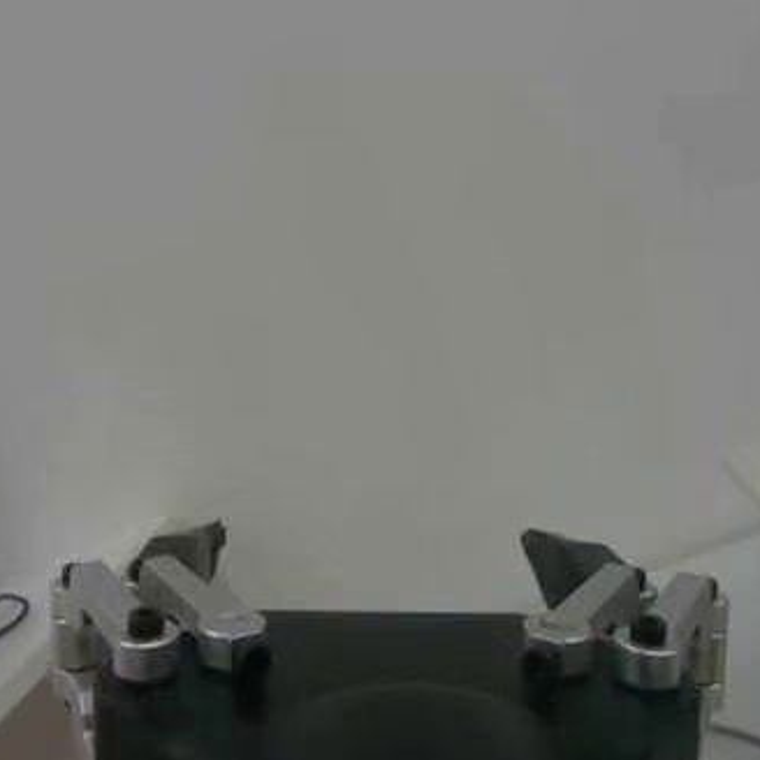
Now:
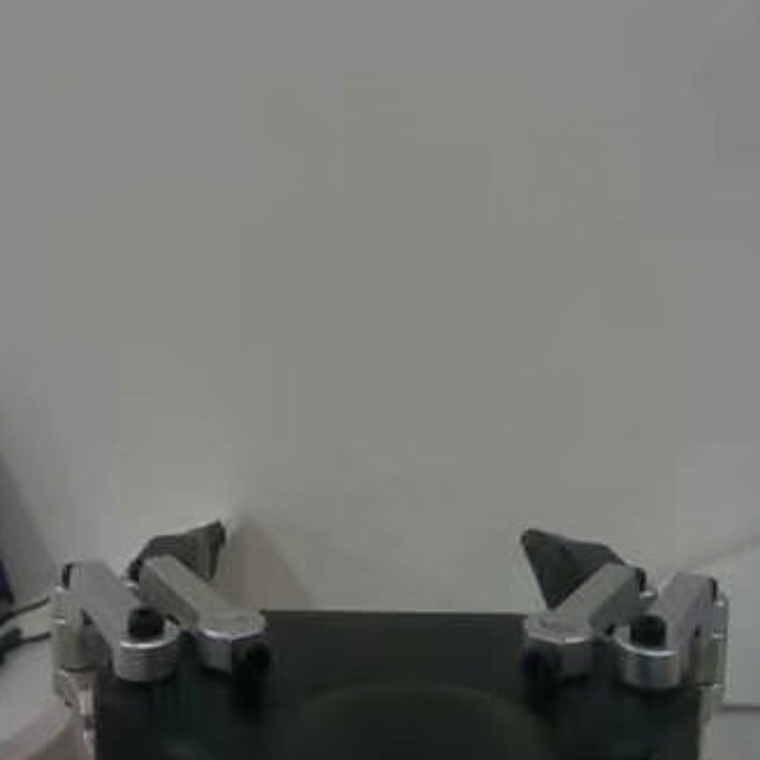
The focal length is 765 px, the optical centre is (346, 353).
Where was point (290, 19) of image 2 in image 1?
[237, 33]
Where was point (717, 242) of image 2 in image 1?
[644, 270]
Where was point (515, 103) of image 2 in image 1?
[456, 126]
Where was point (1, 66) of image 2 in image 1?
out of view
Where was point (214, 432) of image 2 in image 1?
[151, 441]
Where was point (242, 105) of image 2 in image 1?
[187, 116]
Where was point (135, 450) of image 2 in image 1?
[71, 457]
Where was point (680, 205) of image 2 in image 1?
[610, 232]
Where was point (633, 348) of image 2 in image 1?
[563, 370]
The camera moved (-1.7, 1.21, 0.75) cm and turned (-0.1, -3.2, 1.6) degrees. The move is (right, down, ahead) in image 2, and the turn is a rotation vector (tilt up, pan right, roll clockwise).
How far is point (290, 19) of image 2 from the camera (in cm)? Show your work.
In image 1: (237, 33)
Lens distortion: small
With the camera's turn undone = (237, 33) rotated by (0.1, 3.2, -1.6) degrees = (271, 36)
Shift in x = 271 − 290 = -19 px
Pixels from centre = 271 − 346 = -75 px
Depth = (focal length × move right − pixels from centre × move ahead) / shift = (765 × (-1.7) − (-75) × 0.75) / (-19) = (-1300.5 − (-56.25)) / (-19) = -1244.25 / (-19) = 65.5 cm
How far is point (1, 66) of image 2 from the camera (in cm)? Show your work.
In image 1: out of view, so can't triangulate
Depth ≈ 73.1 cm
